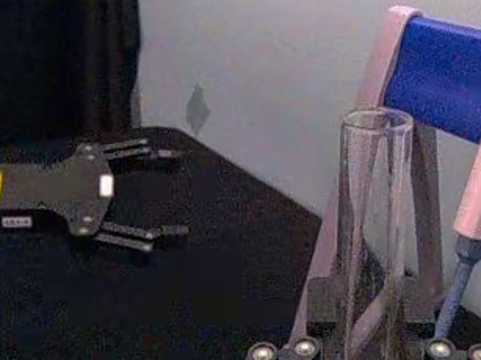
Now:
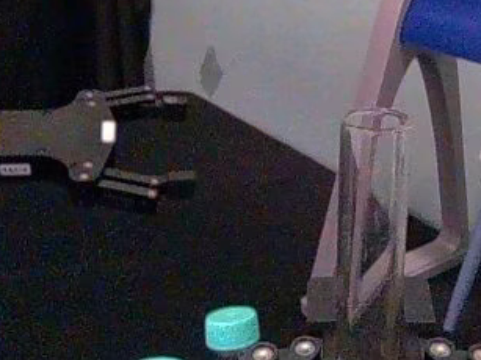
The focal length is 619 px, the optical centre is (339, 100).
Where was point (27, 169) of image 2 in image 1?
[28, 222]
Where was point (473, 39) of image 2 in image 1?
[451, 111]
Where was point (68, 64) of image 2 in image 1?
[55, 98]
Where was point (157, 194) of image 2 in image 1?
[152, 248]
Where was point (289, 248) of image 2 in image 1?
[272, 293]
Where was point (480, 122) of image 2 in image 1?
[456, 177]
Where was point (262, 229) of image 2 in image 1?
[246, 274]
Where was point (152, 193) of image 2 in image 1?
[147, 246]
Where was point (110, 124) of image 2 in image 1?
[108, 178]
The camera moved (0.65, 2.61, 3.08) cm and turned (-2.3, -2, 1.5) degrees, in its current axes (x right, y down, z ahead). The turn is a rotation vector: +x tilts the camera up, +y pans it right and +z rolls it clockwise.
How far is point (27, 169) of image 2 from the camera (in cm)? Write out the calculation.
Same point in image 1: (28, 222)
Lens distortion: small
Corrected for the turn = (28, 222) rotated by (2.3, 2, -1.5) degrees = (60, 202)
Shift in x = 60 − 27 = 33 px
Pixels from centre = 60 − 339 = -279 px
Depth = (focal length × move right − pixels from centre × move ahead) ÷ shift = (619 × 0.65 − (-279) × 3.08) ÷ 33 = (402.35 − (-859.32)) ÷ 33 = 1261.67 ÷ 33 = 38.2 cm
